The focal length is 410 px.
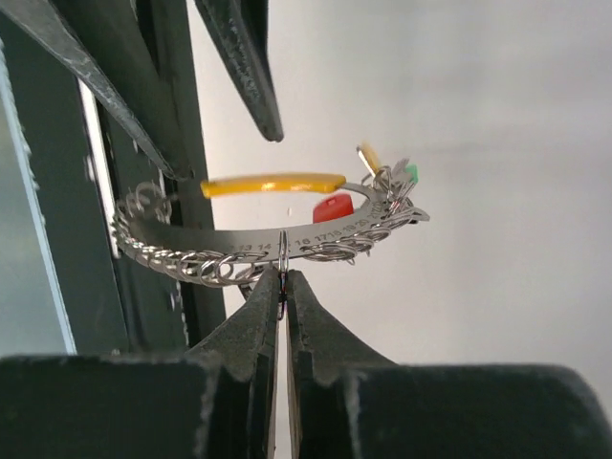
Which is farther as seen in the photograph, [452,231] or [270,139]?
[452,231]

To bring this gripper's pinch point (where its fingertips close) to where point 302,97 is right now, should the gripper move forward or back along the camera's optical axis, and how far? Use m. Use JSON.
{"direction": "forward", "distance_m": 0.198}

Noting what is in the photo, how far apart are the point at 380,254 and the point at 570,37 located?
0.233 metres

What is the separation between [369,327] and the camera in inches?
16.12

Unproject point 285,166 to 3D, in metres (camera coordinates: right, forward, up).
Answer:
(-0.019, 0.364, 0.055)

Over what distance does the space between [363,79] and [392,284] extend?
0.615 feet

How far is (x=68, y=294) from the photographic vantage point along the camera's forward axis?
0.391 metres

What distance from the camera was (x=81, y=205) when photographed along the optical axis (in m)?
0.367

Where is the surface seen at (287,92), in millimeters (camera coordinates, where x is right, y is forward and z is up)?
(-16, 345, 116)

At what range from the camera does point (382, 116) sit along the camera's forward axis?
352mm

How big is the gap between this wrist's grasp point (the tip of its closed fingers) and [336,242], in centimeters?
2.5

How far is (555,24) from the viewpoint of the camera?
0.332 m

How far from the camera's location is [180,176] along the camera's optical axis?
132mm

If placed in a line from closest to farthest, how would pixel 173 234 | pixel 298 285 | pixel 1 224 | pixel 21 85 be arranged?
pixel 298 285
pixel 173 234
pixel 21 85
pixel 1 224

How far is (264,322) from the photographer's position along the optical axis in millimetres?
93

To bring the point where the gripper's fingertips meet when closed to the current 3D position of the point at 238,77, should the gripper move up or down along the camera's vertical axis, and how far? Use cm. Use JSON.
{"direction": "up", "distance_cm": 5.9}

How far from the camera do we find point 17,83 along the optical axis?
0.336 metres

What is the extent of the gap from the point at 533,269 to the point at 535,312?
46mm

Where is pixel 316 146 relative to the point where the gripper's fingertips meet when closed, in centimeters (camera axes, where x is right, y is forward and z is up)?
(1.8, 20.9, 8.9)

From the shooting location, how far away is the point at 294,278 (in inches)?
5.01

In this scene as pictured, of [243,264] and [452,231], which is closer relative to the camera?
[243,264]

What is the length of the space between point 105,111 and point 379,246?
0.272 metres

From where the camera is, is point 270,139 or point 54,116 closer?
point 270,139

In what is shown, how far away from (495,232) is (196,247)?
312mm

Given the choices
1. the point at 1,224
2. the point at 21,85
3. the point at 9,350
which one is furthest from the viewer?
the point at 9,350

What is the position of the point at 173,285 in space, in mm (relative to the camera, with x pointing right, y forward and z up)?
(-128, 391, -54)

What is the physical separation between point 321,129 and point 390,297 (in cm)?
17.2
